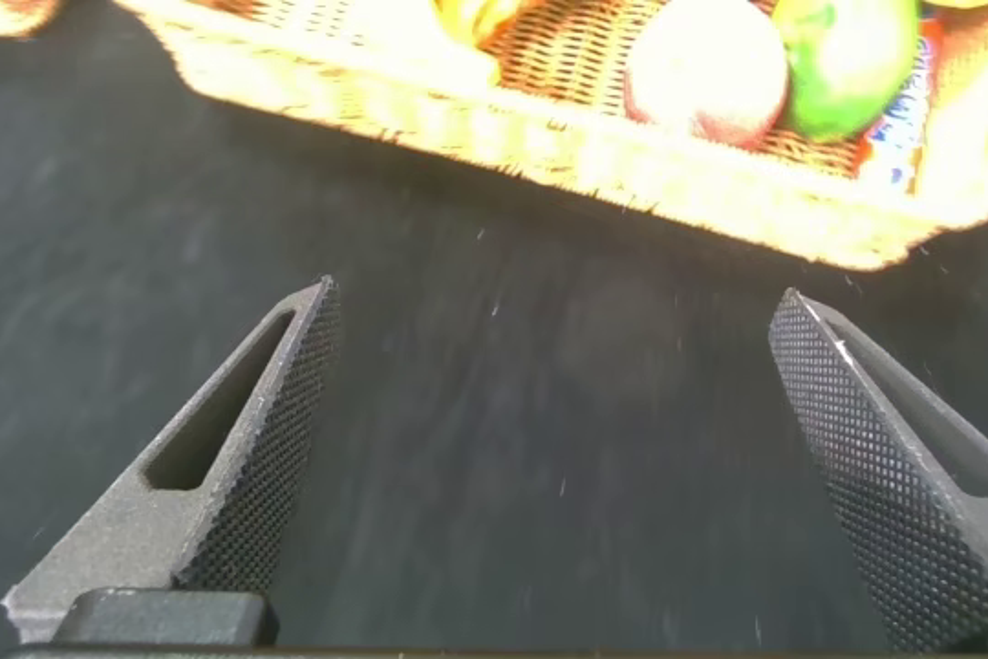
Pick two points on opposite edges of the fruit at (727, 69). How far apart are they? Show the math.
True size ≈ 6.6 cm
Endpoints: (636, 45), (786, 85)
Size in the image = √((786 − 636)² + (85 − 45)²) = 155 px
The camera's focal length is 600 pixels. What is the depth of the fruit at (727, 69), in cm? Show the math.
Depth = focal length × true size ÷ size in the image = 600 × 6.6 ÷ 155 = 25.5 cm
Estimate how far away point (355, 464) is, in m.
0.28
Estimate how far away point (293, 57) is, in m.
0.26
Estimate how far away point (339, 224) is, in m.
0.30
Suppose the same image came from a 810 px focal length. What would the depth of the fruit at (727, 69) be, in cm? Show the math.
Depth = focal length × true size ÷ size in the image = 810 × 6.6 ÷ 155 = 34.5 cm
